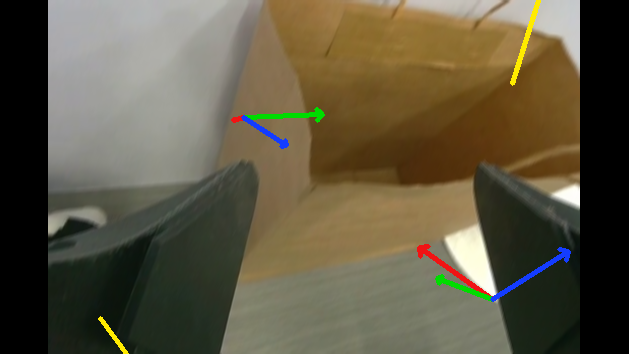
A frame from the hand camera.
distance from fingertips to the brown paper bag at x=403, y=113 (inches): 10.2
